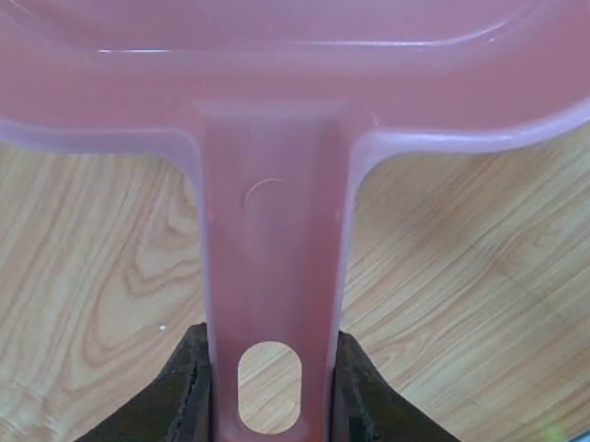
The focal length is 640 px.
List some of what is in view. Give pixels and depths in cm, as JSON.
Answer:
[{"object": "pink dustpan", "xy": [281, 42], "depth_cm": 12.6}]

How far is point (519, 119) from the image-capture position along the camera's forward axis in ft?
0.345

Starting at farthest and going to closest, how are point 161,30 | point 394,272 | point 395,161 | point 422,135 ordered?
point 394,272 → point 395,161 → point 161,30 → point 422,135

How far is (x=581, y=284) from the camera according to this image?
0.198 meters

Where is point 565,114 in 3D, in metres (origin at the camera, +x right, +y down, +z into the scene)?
(0.043, -0.017, 0.103)

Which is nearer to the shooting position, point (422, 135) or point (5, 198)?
point (422, 135)

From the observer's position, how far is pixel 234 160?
0.346ft

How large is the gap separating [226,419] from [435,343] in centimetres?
11.3

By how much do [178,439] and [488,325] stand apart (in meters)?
0.149

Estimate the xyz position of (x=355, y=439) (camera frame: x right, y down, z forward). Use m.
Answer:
(0.009, 0.032, 0.092)

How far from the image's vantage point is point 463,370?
22.2 centimetres

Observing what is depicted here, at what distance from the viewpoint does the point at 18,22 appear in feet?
0.384

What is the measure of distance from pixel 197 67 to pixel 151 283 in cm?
10.7

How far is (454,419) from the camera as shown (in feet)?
0.779

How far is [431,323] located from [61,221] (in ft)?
0.405

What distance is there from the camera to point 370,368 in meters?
0.117

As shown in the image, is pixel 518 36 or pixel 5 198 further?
pixel 5 198

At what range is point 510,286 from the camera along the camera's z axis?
7.88 inches
